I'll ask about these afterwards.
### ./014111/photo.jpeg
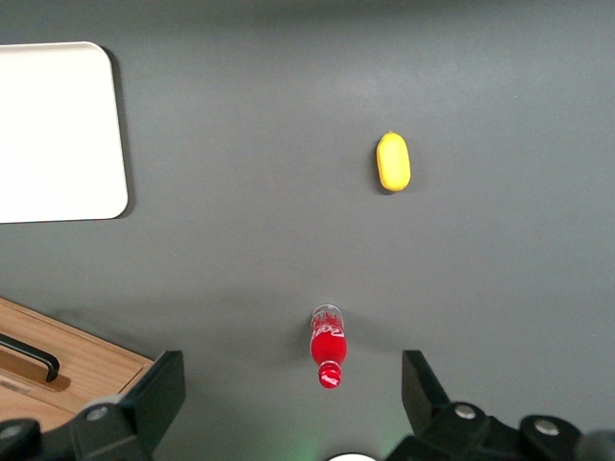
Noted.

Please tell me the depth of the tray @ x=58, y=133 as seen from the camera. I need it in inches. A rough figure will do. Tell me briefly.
23 in from the camera.

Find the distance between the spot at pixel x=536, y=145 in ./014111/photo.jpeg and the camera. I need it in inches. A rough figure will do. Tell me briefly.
I'd estimate 23 in.

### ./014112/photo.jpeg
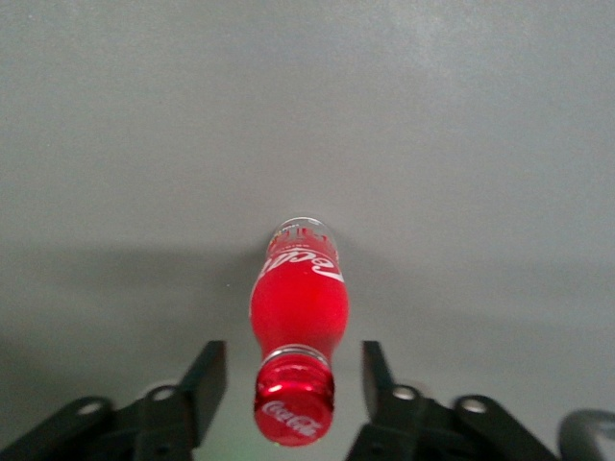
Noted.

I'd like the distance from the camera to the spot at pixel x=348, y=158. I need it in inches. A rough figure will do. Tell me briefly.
The spot at pixel x=348, y=158 sits about 11 in away.

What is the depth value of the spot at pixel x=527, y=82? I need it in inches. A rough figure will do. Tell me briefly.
Estimated at 11 in.

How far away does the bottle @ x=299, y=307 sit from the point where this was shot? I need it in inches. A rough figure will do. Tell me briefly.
About 6 in from the camera.

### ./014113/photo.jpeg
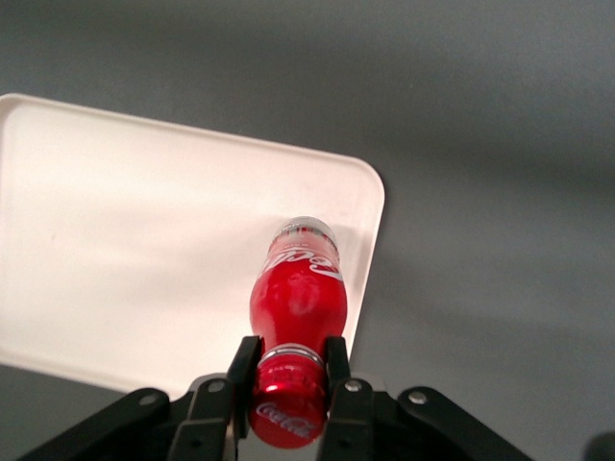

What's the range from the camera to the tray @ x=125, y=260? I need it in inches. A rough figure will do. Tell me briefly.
14 in.

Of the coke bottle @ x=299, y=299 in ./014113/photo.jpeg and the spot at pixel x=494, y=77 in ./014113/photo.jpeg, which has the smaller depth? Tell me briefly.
That's the coke bottle @ x=299, y=299 in ./014113/photo.jpeg.

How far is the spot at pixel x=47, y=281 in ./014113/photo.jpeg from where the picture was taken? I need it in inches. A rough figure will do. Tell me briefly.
The spot at pixel x=47, y=281 in ./014113/photo.jpeg sits about 14 in away.

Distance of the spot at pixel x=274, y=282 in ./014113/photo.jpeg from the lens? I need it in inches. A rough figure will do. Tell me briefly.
7 in.

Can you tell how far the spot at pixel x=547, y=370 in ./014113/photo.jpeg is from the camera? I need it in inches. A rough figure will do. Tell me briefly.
I'd estimate 14 in.

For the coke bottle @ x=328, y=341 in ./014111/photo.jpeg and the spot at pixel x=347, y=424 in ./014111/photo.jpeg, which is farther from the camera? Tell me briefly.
The spot at pixel x=347, y=424 in ./014111/photo.jpeg lies farther out.

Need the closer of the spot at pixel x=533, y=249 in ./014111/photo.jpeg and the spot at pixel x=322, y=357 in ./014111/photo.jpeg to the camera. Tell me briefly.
The spot at pixel x=322, y=357 in ./014111/photo.jpeg is in front.

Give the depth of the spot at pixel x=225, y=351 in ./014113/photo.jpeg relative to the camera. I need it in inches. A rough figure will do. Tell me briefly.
14 in.

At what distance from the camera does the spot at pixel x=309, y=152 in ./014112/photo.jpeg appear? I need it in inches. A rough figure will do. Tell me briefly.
The spot at pixel x=309, y=152 in ./014112/photo.jpeg sits about 11 in away.

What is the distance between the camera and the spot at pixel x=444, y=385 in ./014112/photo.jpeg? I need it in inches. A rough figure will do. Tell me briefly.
It's about 13 in away.

